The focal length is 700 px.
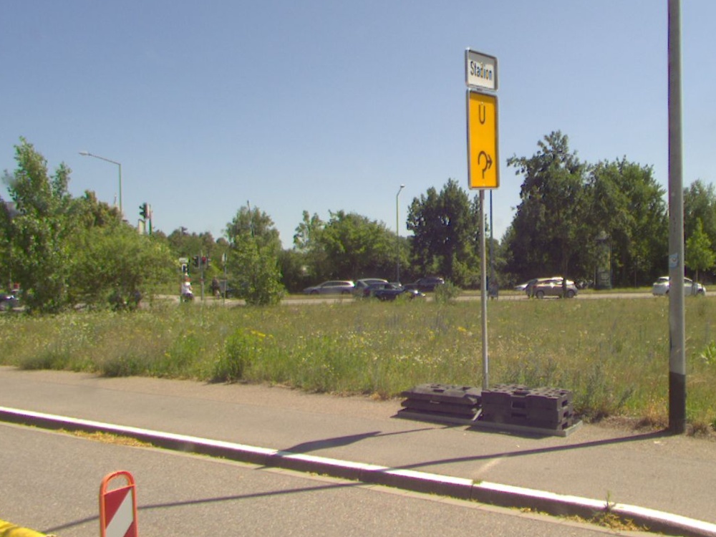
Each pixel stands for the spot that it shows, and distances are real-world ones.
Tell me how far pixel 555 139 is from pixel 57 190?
3054 cm

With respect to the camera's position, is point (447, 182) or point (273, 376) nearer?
point (273, 376)

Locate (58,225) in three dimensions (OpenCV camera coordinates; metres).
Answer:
(-10.44, -1.42, 26.24)

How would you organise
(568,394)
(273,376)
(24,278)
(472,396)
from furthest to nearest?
1. (24,278)
2. (273,376)
3. (472,396)
4. (568,394)

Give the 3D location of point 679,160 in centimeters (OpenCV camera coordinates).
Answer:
(291, -95, 608)

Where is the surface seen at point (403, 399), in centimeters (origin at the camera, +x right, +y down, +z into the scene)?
(54, 146, 814)

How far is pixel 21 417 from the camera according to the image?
8.56 metres

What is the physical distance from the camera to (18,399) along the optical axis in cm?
947

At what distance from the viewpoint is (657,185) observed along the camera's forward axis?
69608 millimetres

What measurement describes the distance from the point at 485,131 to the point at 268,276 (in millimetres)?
27246

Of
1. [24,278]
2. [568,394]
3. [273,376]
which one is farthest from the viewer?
[24,278]

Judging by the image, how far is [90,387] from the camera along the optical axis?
33.1ft

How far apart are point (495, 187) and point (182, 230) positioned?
57.1 metres

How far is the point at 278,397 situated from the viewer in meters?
8.79

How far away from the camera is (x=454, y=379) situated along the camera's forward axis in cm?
876

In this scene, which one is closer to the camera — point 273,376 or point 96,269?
point 273,376

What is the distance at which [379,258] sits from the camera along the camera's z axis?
244 feet

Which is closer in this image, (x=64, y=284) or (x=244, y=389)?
(x=244, y=389)

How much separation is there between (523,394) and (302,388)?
138 inches

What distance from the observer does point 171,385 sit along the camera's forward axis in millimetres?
9972

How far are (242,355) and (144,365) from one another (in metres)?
1.95

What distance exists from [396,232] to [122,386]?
66632 millimetres

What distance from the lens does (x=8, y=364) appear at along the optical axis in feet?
43.0
